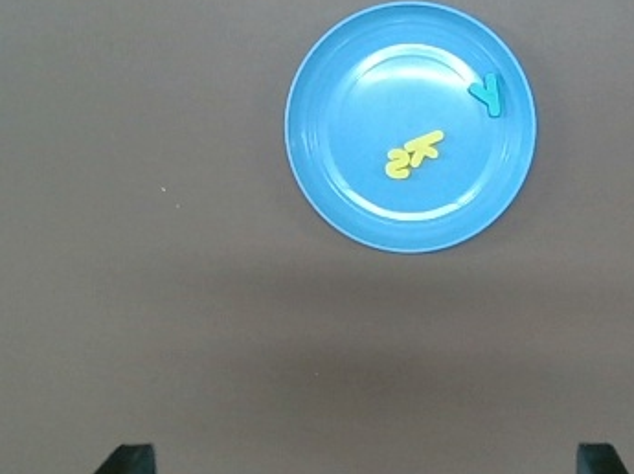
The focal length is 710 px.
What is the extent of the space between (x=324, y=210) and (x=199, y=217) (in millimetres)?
110

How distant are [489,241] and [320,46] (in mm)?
209

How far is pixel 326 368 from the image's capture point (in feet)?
2.042

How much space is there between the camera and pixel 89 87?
2.000ft

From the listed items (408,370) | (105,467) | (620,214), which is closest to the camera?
(105,467)

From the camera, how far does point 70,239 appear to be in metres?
0.636

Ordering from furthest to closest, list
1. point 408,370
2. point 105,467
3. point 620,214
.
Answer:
point 408,370 > point 620,214 > point 105,467

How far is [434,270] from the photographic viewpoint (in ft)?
1.946

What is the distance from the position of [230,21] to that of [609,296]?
38.7cm

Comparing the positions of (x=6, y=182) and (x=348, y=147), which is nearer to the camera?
(x=348, y=147)

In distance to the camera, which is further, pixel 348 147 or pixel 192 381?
pixel 192 381

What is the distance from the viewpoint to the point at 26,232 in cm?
64.0

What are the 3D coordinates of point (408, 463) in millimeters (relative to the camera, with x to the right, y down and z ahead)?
(81, 197, 626)

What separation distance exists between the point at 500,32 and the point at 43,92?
380 mm

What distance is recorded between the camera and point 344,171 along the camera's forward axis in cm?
58.3

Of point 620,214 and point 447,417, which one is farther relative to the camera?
point 447,417

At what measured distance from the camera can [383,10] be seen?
0.543 metres

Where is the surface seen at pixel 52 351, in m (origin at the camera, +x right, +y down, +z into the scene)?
(-0.225, 0.098, 0.656)

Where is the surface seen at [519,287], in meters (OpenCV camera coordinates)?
(0.170, 0.043, 0.585)

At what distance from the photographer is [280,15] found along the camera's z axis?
0.575 m

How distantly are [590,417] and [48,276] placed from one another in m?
0.479

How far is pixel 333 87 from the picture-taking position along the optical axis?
1.867 feet

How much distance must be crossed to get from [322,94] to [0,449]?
0.424m
